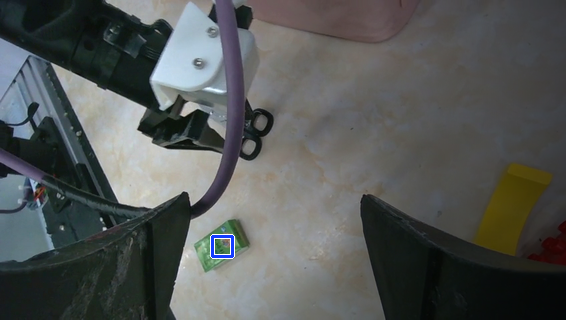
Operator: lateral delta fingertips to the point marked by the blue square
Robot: left by 6.2cm
